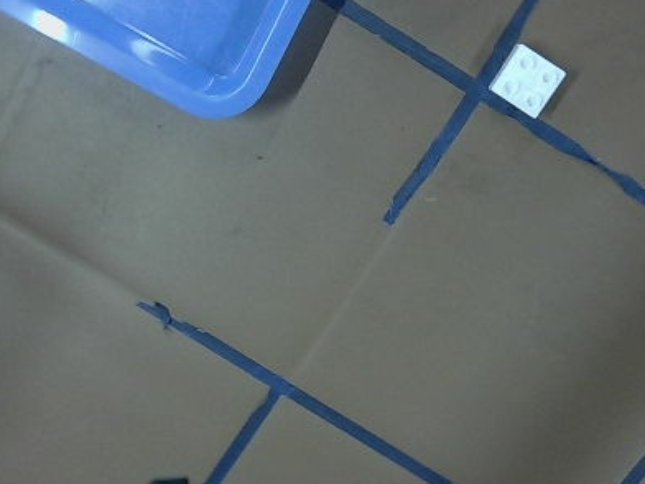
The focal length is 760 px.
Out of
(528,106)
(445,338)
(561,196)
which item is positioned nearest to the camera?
(528,106)

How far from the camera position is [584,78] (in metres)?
0.452

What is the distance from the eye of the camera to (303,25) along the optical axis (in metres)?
0.467

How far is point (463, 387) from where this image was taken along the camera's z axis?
0.516m

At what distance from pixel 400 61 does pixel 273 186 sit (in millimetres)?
114

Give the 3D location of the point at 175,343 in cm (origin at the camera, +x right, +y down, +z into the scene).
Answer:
(-10.1, 7.0, 53.6)

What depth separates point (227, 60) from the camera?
1.568 feet

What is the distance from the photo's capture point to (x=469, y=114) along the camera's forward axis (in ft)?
1.533

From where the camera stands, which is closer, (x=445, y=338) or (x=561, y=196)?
(x=561, y=196)

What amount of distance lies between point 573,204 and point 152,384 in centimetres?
31.3

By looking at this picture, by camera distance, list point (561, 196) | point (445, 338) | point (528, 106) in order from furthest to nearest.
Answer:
1. point (445, 338)
2. point (561, 196)
3. point (528, 106)

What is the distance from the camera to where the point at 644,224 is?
1.542ft

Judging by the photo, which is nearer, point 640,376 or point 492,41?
point 492,41

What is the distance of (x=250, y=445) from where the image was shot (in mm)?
549

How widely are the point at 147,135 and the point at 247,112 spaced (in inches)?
2.70

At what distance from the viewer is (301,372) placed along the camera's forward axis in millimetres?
529

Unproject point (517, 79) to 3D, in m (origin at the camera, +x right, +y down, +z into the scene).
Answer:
(0.114, -0.095, 0.438)

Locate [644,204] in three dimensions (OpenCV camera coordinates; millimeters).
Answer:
(202, -23, 467)

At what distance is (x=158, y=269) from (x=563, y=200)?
271 millimetres

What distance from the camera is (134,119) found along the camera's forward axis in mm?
498

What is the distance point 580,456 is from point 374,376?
152 millimetres
